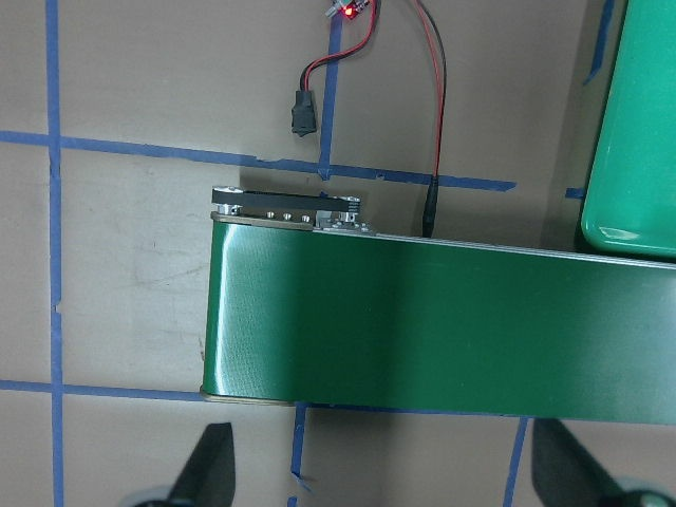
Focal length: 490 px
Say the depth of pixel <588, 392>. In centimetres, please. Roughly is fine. Approximately 44 centimetres.
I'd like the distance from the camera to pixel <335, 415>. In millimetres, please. I'd estimate 508 millimetres.
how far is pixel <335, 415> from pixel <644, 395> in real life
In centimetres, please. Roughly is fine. Just about 29 centimetres.
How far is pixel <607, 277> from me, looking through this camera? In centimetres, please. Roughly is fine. Pixel <607, 277> sits about 42 centimetres away.
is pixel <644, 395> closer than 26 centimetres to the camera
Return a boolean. false
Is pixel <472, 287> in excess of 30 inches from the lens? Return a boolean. false
